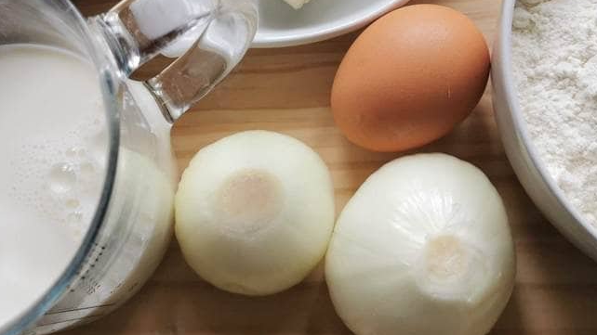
**Question:** the brown egg broader than 2 centimeters
**Answer:** yes

**Question:** Find the real distance, not the image one, between the white onion seen at (422, 259) and the brown egg seen at (410, 78).
**Answer:** approx. 5.9 centimeters

